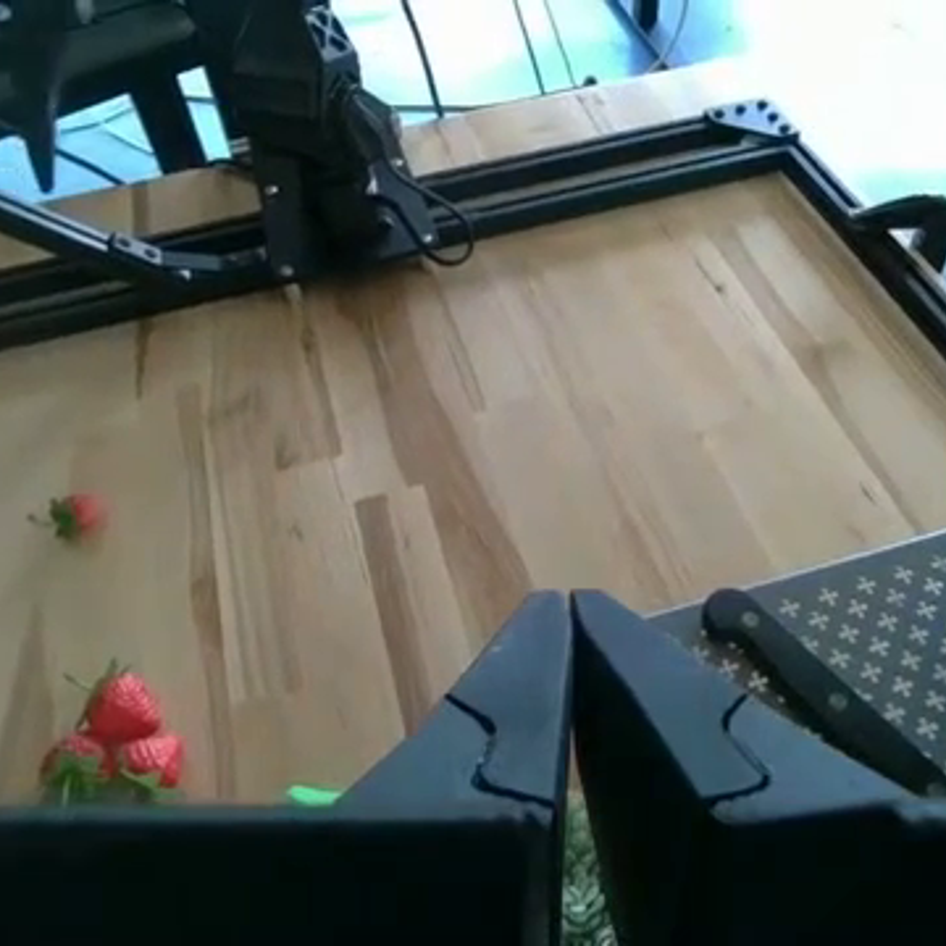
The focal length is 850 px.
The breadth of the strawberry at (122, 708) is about 40 millimeters.
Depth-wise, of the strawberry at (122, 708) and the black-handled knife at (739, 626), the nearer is the black-handled knife.
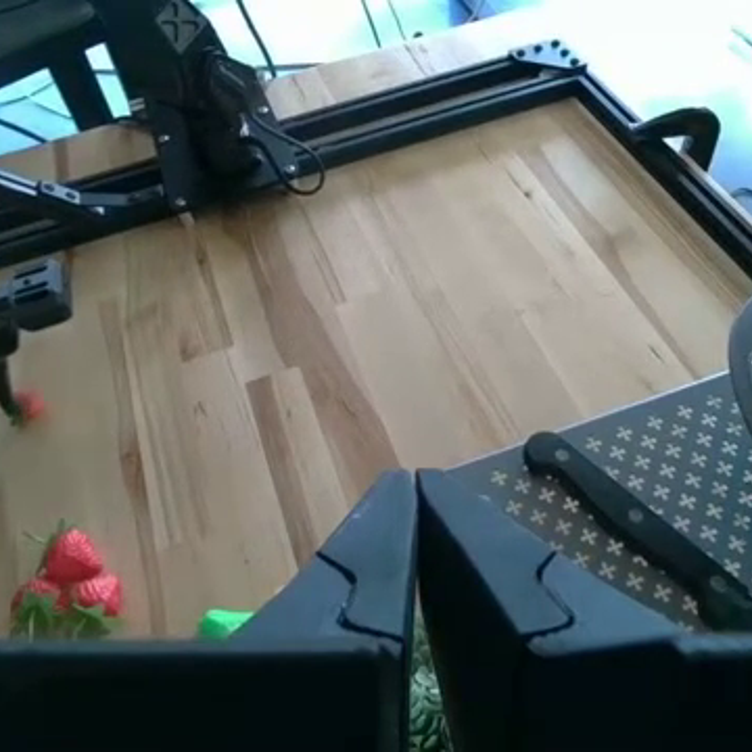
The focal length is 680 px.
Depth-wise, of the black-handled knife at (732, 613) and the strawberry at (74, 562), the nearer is the black-handled knife.
